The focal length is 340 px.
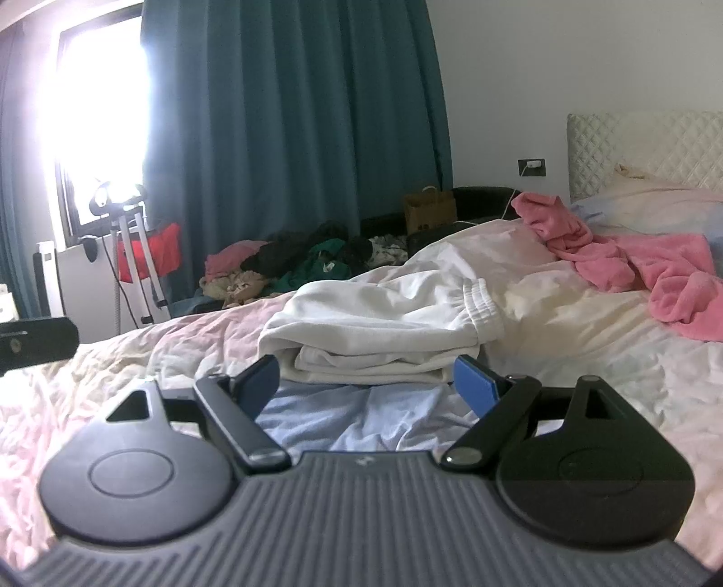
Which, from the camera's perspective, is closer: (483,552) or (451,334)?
(483,552)

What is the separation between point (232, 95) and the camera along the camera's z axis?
143.3cm

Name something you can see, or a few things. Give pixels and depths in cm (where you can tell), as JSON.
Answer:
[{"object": "folded white garment", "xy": [384, 325]}, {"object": "quilted headboard", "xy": [641, 149], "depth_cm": 84.5}]

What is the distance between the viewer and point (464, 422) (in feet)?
1.09

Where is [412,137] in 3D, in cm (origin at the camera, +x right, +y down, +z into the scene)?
(26.9, -86.9, 188.6)

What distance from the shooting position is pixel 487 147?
1699 millimetres

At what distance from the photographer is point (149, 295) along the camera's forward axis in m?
1.15

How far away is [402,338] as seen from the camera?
410 mm

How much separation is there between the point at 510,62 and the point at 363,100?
2.787 ft

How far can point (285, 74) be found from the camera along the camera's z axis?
151.3 centimetres

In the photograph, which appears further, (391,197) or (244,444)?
(391,197)

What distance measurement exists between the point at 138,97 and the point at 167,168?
0.45 m

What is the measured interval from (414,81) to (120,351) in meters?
2.03

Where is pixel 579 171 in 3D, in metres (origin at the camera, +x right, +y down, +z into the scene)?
(0.843, -0.439, 1.100)

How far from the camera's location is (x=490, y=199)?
1623 mm

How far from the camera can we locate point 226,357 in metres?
0.53

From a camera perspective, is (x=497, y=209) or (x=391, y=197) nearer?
(x=497, y=209)

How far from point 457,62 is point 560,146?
0.90 meters
